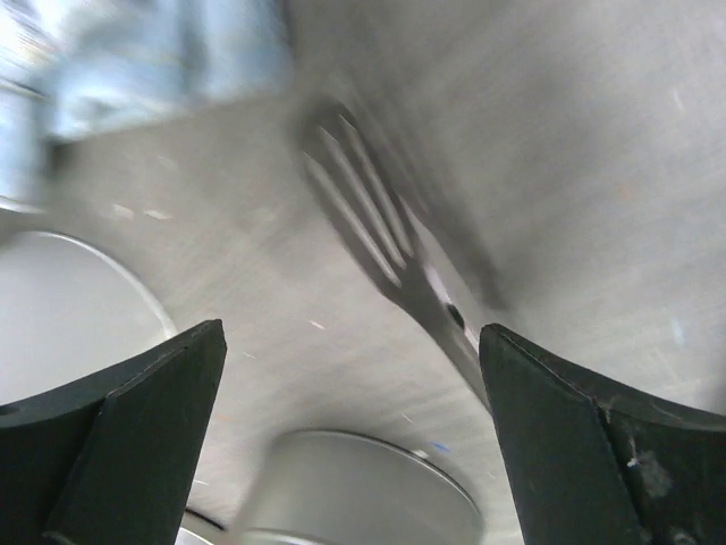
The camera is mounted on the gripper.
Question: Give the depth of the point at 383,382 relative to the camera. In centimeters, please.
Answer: 20.0 cm

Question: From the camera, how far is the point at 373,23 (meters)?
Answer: 0.122 m

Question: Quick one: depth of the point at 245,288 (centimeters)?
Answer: 19.4 cm

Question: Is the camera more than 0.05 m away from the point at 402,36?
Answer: Yes

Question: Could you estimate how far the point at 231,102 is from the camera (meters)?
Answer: 0.148 m

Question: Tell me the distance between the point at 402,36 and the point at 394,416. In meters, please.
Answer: 0.159 m

